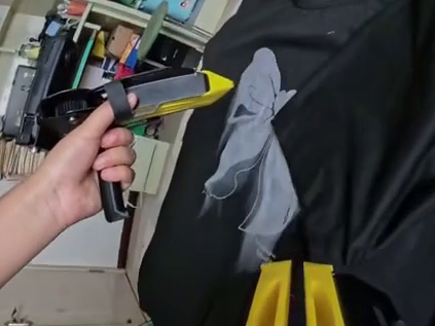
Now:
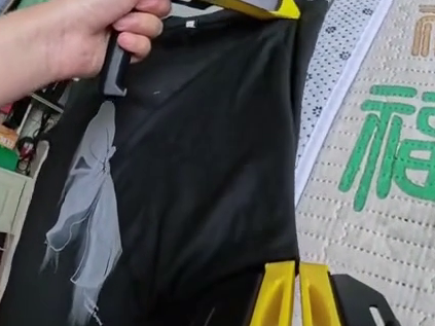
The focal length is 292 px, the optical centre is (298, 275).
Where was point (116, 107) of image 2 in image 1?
[275, 54]
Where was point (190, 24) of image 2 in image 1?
out of view
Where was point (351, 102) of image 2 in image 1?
out of view
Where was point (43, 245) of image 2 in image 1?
[201, 194]
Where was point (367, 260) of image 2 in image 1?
out of view
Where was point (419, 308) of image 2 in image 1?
out of view
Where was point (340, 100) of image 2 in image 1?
out of view
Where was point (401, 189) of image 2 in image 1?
out of view
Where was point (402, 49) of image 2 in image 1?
out of view
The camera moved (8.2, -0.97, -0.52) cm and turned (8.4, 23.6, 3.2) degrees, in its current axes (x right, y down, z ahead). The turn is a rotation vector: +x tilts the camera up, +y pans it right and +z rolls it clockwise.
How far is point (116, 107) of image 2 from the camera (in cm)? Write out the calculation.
Match in image 1: (275, 54)
Lens distortion: too large to triangulate
Depth by eye ≈ 34.9 cm
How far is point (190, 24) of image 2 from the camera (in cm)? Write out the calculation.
Match in image 1: out of view, so can't triangulate
Depth by eye ≈ 30.4 cm
